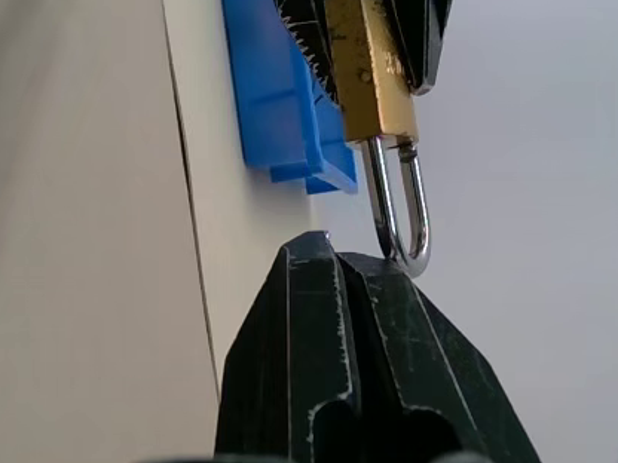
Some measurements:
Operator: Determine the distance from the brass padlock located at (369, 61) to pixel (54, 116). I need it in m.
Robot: 0.143
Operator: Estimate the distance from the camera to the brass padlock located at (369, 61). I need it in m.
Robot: 0.096
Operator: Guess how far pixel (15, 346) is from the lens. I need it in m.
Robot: 0.165
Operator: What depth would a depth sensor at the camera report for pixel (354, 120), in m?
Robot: 0.095
